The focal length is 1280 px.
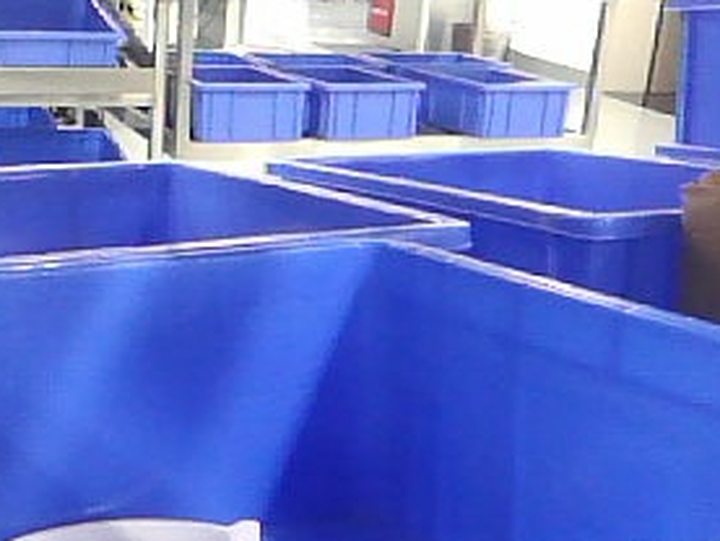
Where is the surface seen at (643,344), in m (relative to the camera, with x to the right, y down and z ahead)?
(0.113, 0.030, 0.532)

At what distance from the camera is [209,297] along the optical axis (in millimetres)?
671

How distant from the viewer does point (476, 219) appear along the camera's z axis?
3.030ft

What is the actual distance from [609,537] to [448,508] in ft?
0.403

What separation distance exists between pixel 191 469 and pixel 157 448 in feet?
0.079

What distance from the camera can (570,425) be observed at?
575 mm

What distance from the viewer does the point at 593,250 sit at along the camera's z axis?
2.725 ft

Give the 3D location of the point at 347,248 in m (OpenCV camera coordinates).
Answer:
(-0.007, -0.012, 0.709)

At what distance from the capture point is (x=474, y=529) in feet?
2.114

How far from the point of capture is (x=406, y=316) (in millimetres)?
687

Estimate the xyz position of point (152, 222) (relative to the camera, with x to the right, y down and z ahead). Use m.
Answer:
(-0.183, -0.042, 1.127)

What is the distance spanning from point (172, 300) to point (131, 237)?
1.546 feet

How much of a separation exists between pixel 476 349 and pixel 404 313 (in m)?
0.067

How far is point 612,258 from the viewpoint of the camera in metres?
0.835

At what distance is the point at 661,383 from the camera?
0.525 m

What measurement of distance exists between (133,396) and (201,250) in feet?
0.277

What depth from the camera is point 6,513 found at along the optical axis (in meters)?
0.628

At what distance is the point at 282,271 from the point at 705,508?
0.878 feet
